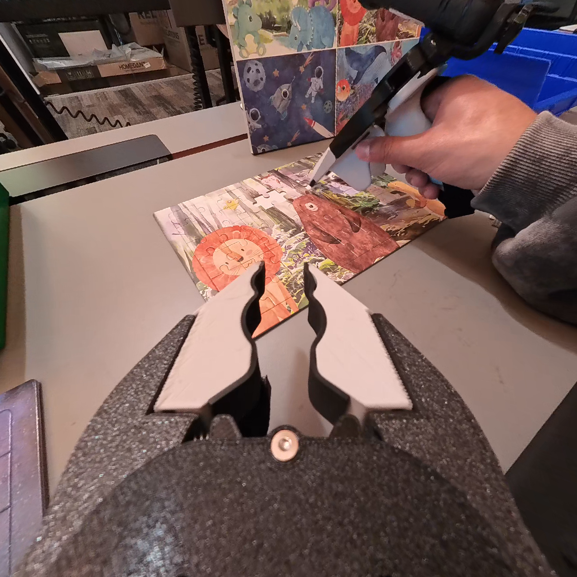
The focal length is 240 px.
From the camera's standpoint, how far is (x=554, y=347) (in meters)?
0.19

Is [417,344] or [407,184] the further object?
[407,184]

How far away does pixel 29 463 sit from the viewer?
147 millimetres

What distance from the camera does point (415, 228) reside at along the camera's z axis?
0.28 m

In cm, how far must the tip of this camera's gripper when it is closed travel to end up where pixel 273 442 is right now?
11.1

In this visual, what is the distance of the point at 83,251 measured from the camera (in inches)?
10.30

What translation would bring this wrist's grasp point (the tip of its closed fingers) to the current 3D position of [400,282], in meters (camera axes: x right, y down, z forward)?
(0.107, 0.008, 0.079)

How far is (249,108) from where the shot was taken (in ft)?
1.13

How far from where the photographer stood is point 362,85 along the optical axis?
1.274 feet

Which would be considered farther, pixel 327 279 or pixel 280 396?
pixel 280 396

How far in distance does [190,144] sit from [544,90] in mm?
659

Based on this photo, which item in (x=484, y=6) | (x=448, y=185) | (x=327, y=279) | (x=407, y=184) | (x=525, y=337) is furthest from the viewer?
(x=407, y=184)

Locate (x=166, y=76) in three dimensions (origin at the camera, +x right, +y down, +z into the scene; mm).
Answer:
(-1507, -2622, 2993)

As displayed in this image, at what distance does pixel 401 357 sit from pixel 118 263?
0.28 meters

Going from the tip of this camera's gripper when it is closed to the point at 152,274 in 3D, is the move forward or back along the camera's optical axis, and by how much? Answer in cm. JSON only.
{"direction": "forward", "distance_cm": 8.8}

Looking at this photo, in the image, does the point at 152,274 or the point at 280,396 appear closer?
the point at 280,396

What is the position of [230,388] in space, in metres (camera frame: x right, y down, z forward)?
(-0.016, 0.028, 0.067)

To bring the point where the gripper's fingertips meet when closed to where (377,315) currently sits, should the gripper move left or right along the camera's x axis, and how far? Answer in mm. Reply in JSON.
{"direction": "right", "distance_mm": 34}

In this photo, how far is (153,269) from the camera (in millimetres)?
245

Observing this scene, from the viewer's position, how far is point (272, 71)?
1.089 ft

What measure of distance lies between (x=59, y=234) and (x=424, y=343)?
396 millimetres

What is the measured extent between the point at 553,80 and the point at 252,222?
0.62m

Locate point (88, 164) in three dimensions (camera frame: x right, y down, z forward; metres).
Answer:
(-0.309, -0.192, 0.374)

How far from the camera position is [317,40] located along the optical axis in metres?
0.33

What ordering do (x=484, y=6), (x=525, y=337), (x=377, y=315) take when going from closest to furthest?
(x=377, y=315)
(x=484, y=6)
(x=525, y=337)

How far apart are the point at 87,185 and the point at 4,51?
3.787 ft

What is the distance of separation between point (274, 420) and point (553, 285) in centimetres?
23.2
